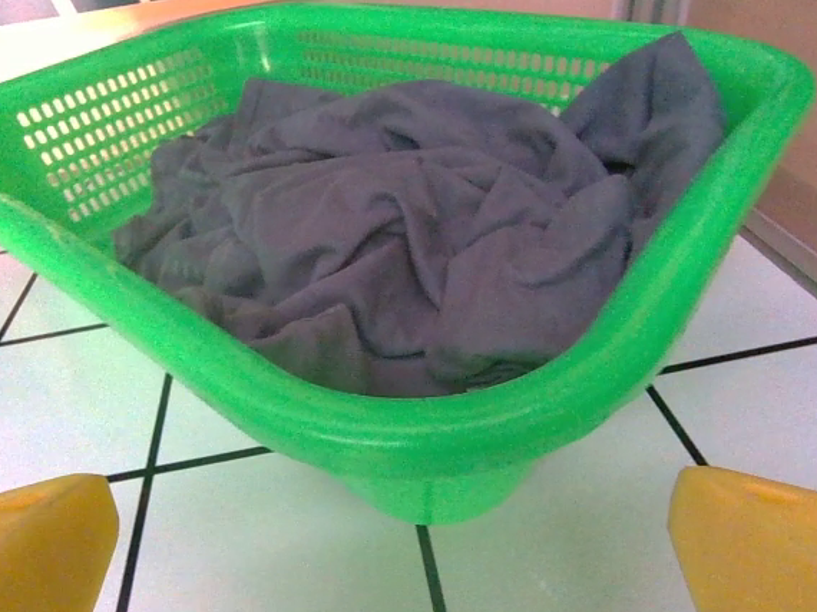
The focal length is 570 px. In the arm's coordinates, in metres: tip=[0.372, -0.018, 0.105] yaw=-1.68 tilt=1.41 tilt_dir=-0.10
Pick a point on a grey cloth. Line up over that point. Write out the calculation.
Grey cloth: at (416, 237)
Where the gripper would land: below the image
Gap right in the image ≈ 0.010 m
Gap up in the image ≈ 0.151 m
Image right, in the arm's axes = (cos(yaw), sin(yaw)) = (cos(-1.68), sin(-1.68)) = (-0.109, -0.994)
Image up, in the arm's axes = (-sin(yaw), cos(yaw)) = (0.994, -0.109)
Move = gap right · image right + gap up · image up = 0.010 · (-0.109, -0.994) + 0.151 · (0.994, -0.109) = (0.149, -0.026) m
Goal = tip + move = (0.372, -0.018) + (0.149, -0.026) = (0.521, -0.044) m
Length of the move = √(0.149² + (-0.026)²) = 0.151 m
Lined up before moving (within 0.02 m)? 0.151 ≥ 0.02, so no
